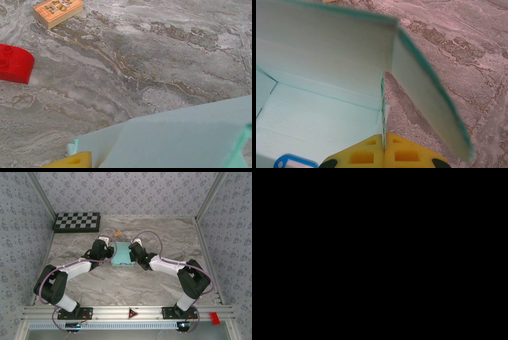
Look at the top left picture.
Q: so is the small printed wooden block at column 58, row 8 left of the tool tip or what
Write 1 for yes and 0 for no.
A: 1
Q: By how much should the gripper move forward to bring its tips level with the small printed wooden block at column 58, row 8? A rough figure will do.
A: 0.20 m
